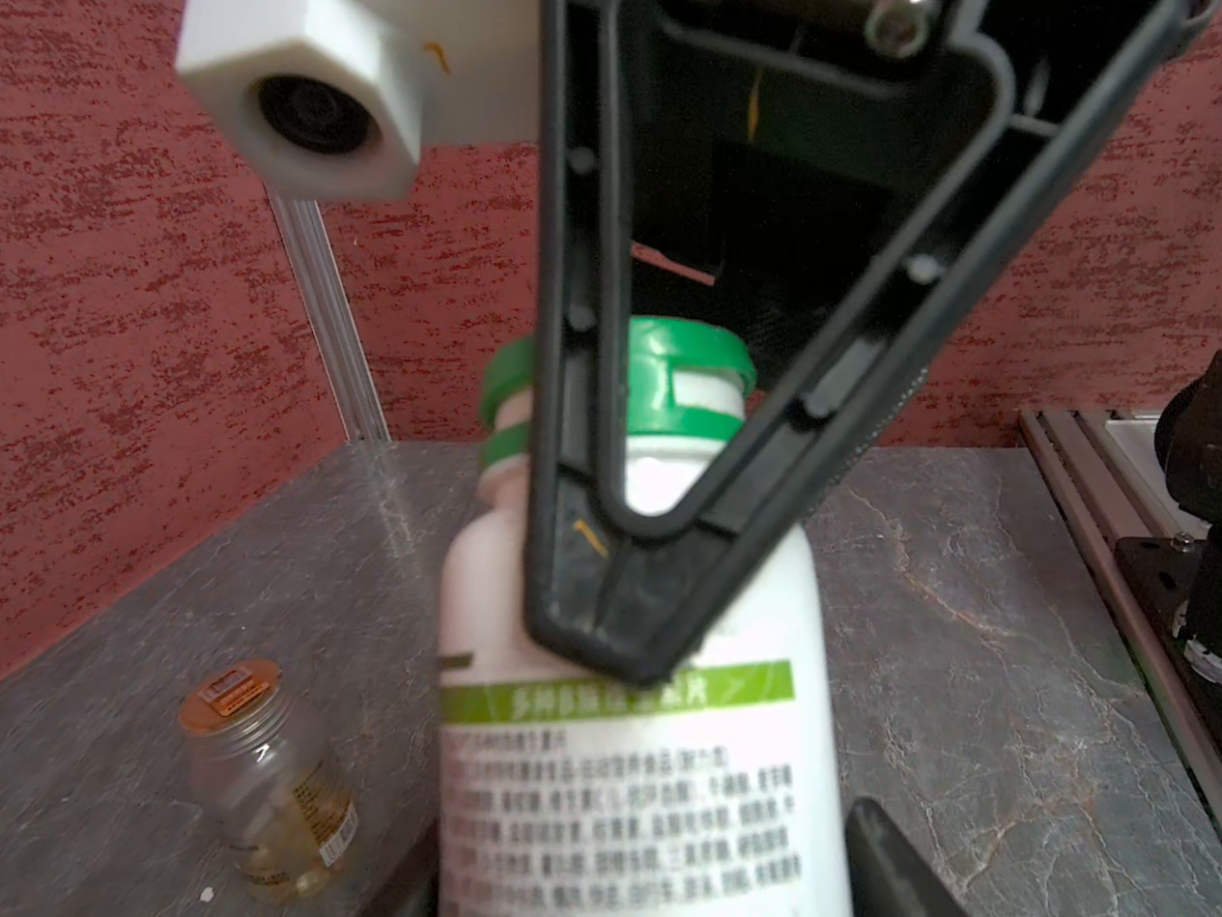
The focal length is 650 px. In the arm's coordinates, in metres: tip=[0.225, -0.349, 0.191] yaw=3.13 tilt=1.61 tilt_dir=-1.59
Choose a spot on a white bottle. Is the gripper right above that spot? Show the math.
White bottle: at (641, 826)
Spot straight below the gripper: (652, 844)
Error right in the image ≈ 0.003 m
Error up in the image ≈ -0.022 m (as if seen from straight overhead; perspective puts the point's pixel above the landing spot)
Image right, in the arm's axes = (cos(yaw), sin(yaw)) = (cos(3.13), sin(3.13)) = (-1.000, 0.012)
Image up, in the arm's axes = (-sin(yaw), cos(yaw)) = (-0.012, -1.000)
Move = error right × image right + error up × image up = 0.003 × (-1.000, 0.012) + (-0.022) × (-0.012, -1.000) = (-0.003, 0.022) m
Target = tip + move = (0.225, -0.349) + (-0.003, 0.022) = (0.222, -0.327) m
Length of the move = √((-0.003)² + 0.022²) = 0.022 m
Lined up (within 0.02 m)? 0.022 ≥ 0.02, so no
